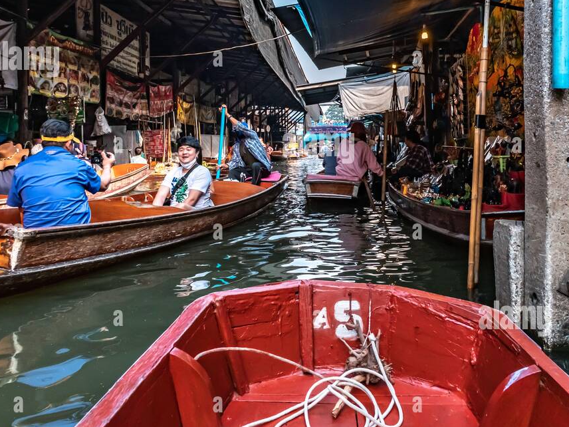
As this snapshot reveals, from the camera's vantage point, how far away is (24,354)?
351 centimetres

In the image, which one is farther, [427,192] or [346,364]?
[427,192]

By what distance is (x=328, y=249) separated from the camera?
6800 mm

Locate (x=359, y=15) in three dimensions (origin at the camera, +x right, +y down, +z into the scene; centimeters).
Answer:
(139, -362, 752)

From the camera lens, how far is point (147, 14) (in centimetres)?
1188

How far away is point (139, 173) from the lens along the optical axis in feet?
34.6

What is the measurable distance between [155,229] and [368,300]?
399 cm

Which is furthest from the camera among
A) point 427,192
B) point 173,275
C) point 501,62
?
point 427,192

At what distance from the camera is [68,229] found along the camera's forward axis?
4.71 meters

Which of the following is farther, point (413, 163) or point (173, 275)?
point (413, 163)

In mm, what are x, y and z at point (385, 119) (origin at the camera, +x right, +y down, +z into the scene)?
(2682, -2496, 11051)

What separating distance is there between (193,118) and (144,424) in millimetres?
15960

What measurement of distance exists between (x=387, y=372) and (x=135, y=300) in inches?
115

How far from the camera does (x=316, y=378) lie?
8.94 feet

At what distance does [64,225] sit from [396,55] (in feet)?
34.2

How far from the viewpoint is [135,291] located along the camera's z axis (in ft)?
16.1

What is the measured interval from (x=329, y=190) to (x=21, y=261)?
292 inches

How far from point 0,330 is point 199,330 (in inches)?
96.9

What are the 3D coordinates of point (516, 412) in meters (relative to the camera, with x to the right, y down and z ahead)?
(0.98, 0.83, 1.82)

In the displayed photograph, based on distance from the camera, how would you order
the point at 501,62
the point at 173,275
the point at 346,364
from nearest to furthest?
the point at 346,364, the point at 173,275, the point at 501,62

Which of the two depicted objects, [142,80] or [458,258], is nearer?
[458,258]

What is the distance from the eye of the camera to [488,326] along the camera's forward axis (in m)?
2.27

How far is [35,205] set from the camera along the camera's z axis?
4.82 meters
